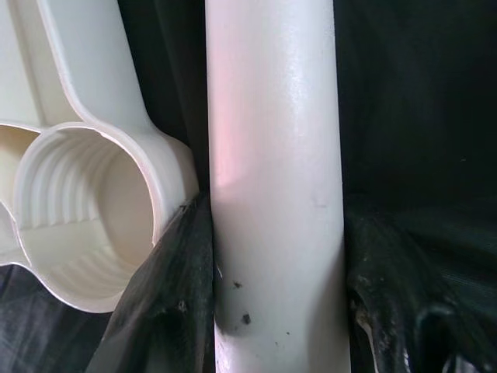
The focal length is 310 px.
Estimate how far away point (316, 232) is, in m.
0.073
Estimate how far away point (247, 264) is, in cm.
7.5
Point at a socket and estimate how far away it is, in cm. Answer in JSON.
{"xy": [86, 210], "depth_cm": 11.6}
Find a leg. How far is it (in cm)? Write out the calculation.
Location: (276, 187)
Opposite edges: (211, 188), (342, 184)
Size in pixels = √((342 − 211)² + (188 − 184)²) = 131 px
True size ≈ 3.4 cm
Depth = focal length × true size / size in pixels = 310 × 3.4 / 131 = 8.0 cm
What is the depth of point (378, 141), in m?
0.089
